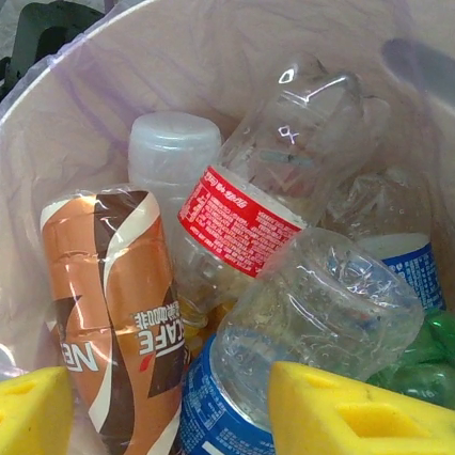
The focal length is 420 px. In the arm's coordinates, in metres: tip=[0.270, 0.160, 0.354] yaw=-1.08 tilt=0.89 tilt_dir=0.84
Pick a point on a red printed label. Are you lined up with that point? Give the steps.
Red printed label: pixel (220, 216)
Going straight down, the gripper lands at: (257, 386)
Offset right in the picture ≈ -0.008 m
Offset up in the picture ≈ 0.074 m
Picture right, in the arm's axes = (cos(yaw), sin(yaw)) = (cos(-1.08), sin(-1.08)) = (0.471, -0.882)
Picture up, in the arm's axes = (-sin(yaw), cos(yaw)) = (0.882, 0.471)
Move = offset right × picture right + offset up × picture up = -0.008 × (0.471, -0.882) + 0.074 × (0.882, 0.471) = (0.061, 0.042) m
New position = tip + move = (0.270, 0.160) + (0.061, 0.042) = (0.331, 0.202) m
Length of the move = √(0.061² + 0.042²) = 0.074 m
Lined up (within 0.02 m)? 0.074 ≥ 0.02, so no
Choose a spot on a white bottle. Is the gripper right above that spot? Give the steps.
White bottle: pixel (172, 145)
Going straight down, the gripper lands at: (257, 386)
Offset right in the picture ≈ -0.035 m
Offset up in the picture ≈ 0.124 m
Picture right, in the arm's axes = (cos(yaw), sin(yaw)) = (cos(-1.08), sin(-1.08)) = (0.471, -0.882)
Picture up, in the arm's axes = (-sin(yaw), cos(yaw)) = (0.882, 0.471)
Move = offset right × picture right + offset up × picture up = -0.035 × (0.471, -0.882) + 0.124 × (0.882, 0.471) = (0.093, 0.089) m
New position = tip + move = (0.270, 0.160) + (0.093, 0.089) = (0.363, 0.249) m
Length of the move = √(0.093² + 0.089²) = 0.129 m
Lined up (within 0.02 m)? 0.129 ≥ 0.02, so no
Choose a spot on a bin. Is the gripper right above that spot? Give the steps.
Bin: pixel (191, 45)
Going straight down, the gripper lands at: (257, 386)
Offset right in the picture ≈ -0.011 m
Offset up in the picture ≈ 0.161 m
Picture right, in the arm's axes = (cos(yaw), sin(yaw)) = (cos(-1.08), sin(-1.08)) = (0.471, -0.882)
Picture up, in the arm's axes = (-sin(yaw), cos(yaw)) = (0.882, 0.471)
Move = offset right × picture right + offset up × picture up = -0.011 × (0.471, -0.882) + 0.161 × (0.882, 0.471) = (0.137, 0.086) m
New position = tip + move = (0.270, 0.160) + (0.137, 0.086) = (0.407, 0.246) m
Length of the move = √(0.137² + 0.086²) = 0.162 m
Lined up (within 0.02 m)? 0.162 ≥ 0.02, so no
